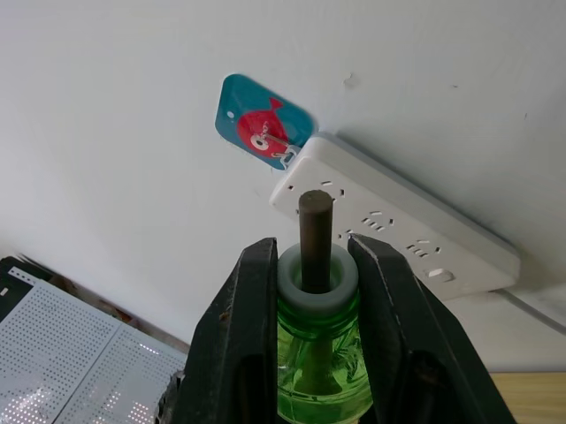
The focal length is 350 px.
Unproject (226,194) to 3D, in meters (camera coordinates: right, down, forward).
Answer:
(-0.060, -0.016, 0.375)

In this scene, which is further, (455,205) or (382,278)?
(455,205)

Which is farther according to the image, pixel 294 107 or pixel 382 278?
pixel 294 107

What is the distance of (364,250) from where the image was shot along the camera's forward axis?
8.6 cm

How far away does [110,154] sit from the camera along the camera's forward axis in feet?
1.349

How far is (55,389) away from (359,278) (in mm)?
1435

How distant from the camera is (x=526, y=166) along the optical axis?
0.204 metres

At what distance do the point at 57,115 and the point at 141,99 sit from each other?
0.158m

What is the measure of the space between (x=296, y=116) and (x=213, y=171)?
0.438ft

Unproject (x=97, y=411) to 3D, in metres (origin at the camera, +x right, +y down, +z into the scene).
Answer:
(-0.634, 0.691, 1.177)

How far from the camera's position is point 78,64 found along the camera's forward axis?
307 mm

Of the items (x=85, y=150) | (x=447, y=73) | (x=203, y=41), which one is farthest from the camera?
(x=85, y=150)

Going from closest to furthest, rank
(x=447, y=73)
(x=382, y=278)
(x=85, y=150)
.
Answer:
(x=382, y=278)
(x=447, y=73)
(x=85, y=150)

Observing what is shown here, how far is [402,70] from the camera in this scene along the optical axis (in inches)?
7.55

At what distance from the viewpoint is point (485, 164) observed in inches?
8.45

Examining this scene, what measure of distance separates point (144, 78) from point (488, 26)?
24.4 cm

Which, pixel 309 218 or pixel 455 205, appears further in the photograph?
pixel 455 205

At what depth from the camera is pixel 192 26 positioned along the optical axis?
227 millimetres

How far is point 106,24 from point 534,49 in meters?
0.273

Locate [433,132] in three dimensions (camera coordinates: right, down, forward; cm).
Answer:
(9.3, -4.7, 21.3)

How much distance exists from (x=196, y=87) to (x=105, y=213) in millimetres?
385

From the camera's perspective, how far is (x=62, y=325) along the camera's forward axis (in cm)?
116.0

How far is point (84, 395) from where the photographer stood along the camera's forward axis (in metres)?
1.169
